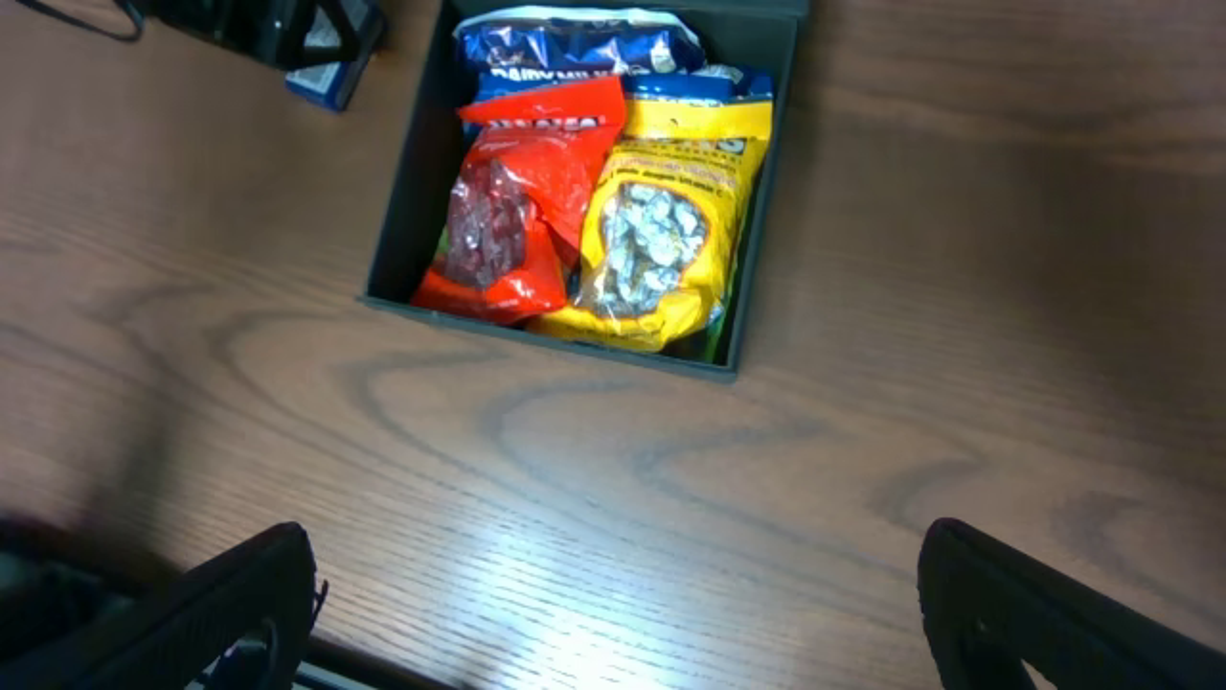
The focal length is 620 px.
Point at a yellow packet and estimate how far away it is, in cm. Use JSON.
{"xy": [675, 188], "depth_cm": 32.0}
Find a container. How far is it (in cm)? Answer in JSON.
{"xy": [748, 31], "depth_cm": 31.7}
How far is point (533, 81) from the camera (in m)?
0.36
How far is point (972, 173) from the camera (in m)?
0.36
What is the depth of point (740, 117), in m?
0.33
